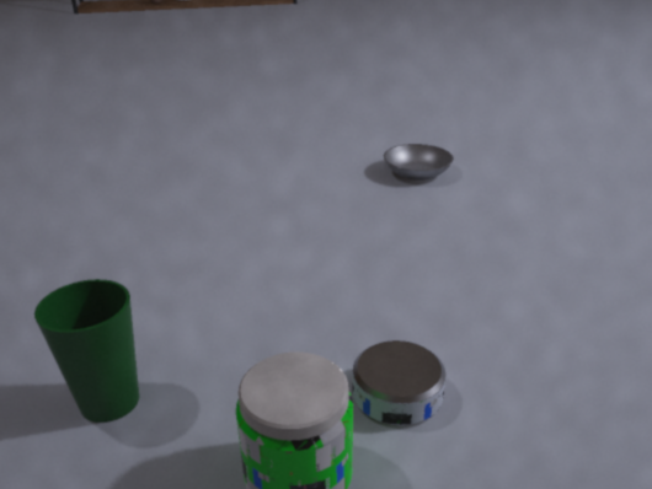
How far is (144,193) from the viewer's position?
3.204 feet

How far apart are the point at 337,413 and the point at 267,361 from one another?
0.07 metres

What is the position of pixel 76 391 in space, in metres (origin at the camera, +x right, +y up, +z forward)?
(-0.215, -0.127, 0.542)

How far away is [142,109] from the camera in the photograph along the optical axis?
132.3 cm

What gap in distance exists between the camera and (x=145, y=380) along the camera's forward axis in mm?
611

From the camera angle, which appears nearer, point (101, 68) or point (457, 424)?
point (457, 424)

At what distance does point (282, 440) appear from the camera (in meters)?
0.43

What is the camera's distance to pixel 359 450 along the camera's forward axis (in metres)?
0.53

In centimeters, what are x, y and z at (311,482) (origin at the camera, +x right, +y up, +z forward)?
(-1.0, -17.3, 45.1)

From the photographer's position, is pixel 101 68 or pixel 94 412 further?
pixel 101 68

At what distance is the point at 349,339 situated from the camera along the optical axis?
2.167ft

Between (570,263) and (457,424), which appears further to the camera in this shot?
(570,263)

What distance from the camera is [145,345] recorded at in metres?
0.66

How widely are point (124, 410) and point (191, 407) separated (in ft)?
0.19

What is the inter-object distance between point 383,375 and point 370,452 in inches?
2.73

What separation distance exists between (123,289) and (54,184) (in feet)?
1.78

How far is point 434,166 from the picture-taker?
3.402 ft

